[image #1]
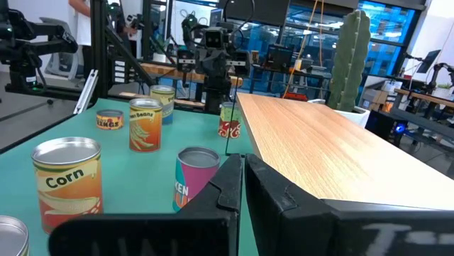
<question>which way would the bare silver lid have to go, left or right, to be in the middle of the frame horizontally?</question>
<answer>right</answer>
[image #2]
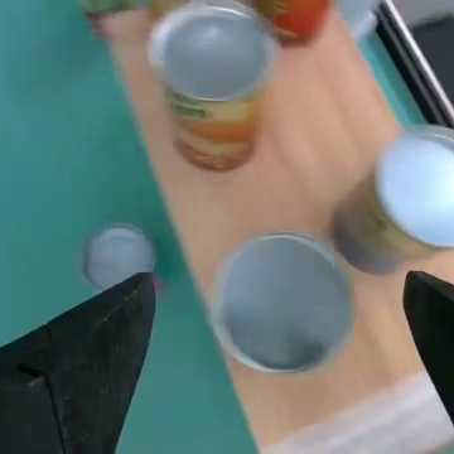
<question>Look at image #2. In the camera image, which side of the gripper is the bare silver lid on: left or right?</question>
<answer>right</answer>
